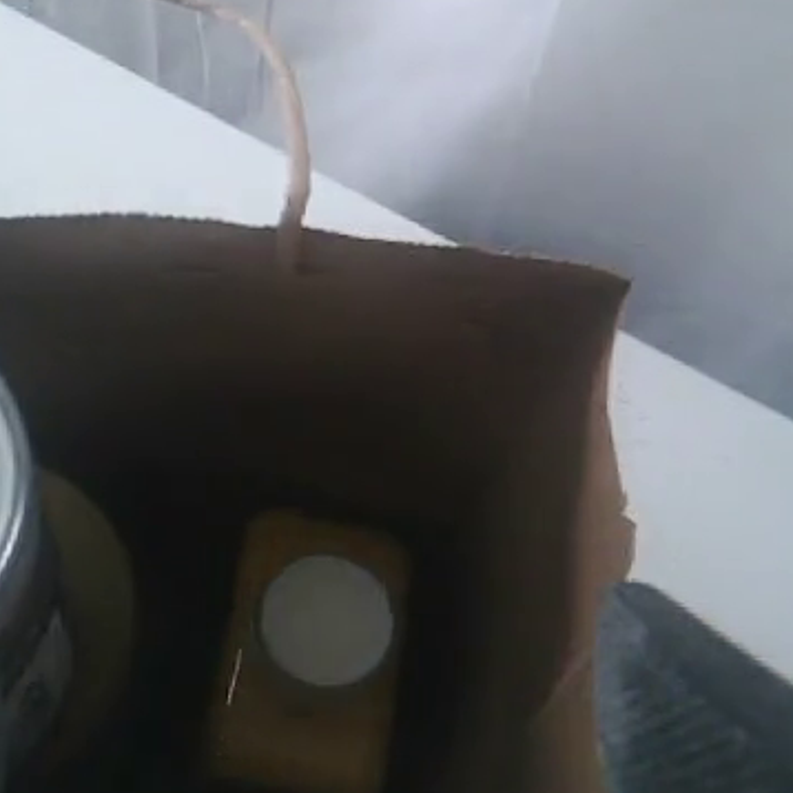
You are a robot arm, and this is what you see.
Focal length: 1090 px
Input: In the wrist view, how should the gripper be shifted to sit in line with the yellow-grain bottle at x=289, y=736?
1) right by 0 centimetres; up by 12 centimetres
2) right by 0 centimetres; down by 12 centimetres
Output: 2
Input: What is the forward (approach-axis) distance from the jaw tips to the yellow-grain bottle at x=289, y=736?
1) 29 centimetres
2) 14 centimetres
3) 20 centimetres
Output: 2
